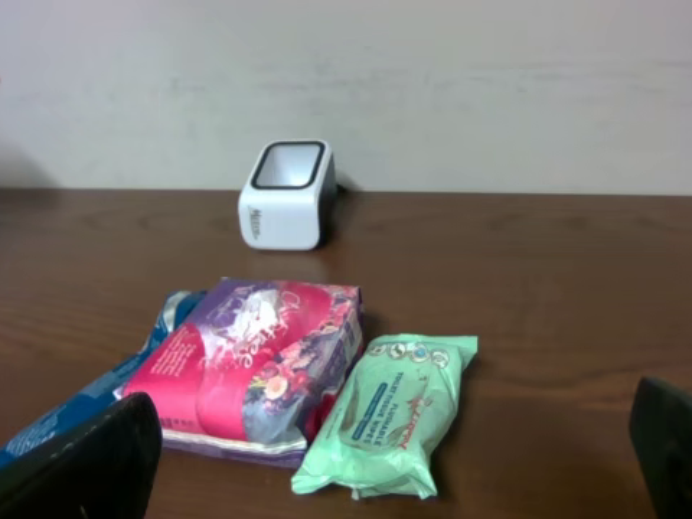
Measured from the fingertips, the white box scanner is 41.3 centimeters away.
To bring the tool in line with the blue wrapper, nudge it left.
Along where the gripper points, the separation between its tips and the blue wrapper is 15.5 centimeters.
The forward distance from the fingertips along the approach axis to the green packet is 13.3 centimeters.
